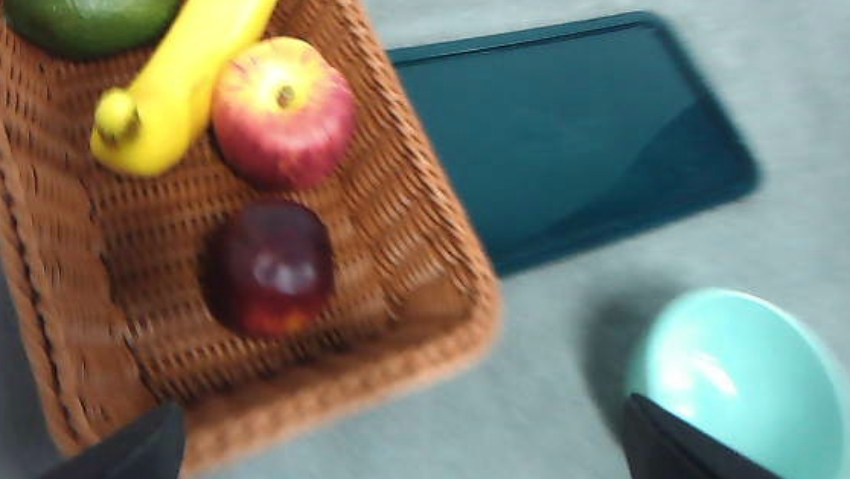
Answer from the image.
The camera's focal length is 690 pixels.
Query: During a left-to-right gripper sweep in the camera's view, is the yellow banana reached after or before the gripper's present spot?
Result: before
Query: If you counted objects on each side of the photo's vertical midline, which side's count, left or right, would leave out the yellow banana?
Result: right
Query: Which side should I shove the red apple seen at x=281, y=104 from, right or left, so it slides out of the frame across the closer side edge?
Result: right
Query: Would pulling the red apple to the right bring it closer to the centre of the photo?
Result: yes
